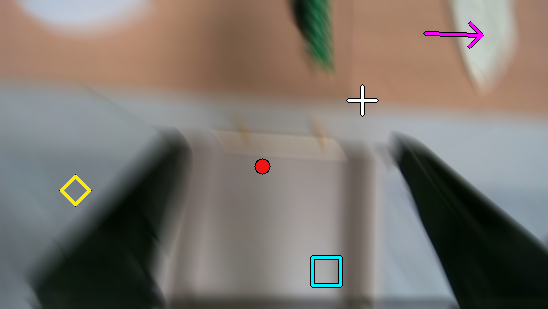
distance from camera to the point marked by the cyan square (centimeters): 60
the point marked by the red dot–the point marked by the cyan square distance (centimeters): 27
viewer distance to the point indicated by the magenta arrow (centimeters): 25
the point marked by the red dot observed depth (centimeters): 65
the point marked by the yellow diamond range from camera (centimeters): 101
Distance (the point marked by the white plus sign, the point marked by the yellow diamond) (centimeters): 112
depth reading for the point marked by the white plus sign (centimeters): 25
